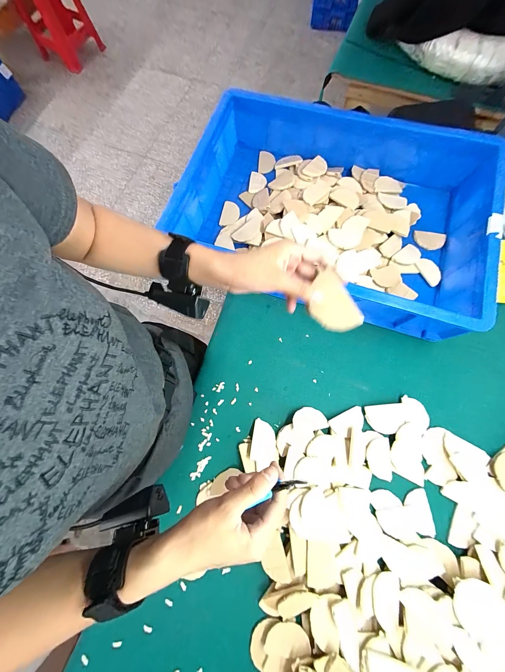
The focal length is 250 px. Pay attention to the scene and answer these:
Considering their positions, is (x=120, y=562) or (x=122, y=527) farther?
(x=122, y=527)

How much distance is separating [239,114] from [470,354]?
0.755 m

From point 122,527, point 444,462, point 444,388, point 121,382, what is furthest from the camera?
point 444,388

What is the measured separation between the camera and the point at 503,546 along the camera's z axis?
40.2 centimetres

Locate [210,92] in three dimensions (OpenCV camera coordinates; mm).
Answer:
(-312, -1797, 1825)

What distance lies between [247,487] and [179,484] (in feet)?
0.926

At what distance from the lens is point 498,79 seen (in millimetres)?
666

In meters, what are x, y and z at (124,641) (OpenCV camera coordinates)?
(-0.203, 0.485, 0.392)

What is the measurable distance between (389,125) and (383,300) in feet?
1.333

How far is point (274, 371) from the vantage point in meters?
0.509

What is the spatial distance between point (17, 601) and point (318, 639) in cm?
40.5

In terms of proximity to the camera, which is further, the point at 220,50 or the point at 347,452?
the point at 220,50

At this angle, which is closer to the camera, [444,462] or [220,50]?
[444,462]

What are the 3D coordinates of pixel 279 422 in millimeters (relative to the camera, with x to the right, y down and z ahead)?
(52, 166, 477)

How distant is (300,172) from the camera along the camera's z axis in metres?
0.593

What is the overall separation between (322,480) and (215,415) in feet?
0.718

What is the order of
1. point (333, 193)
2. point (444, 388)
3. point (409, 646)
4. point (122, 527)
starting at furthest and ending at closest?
point (333, 193), point (444, 388), point (409, 646), point (122, 527)

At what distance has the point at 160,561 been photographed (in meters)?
0.210

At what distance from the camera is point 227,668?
385 mm

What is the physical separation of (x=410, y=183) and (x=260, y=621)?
3.106ft

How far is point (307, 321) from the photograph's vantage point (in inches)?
20.77

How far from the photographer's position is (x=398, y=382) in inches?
19.47

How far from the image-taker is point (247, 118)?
61.2cm
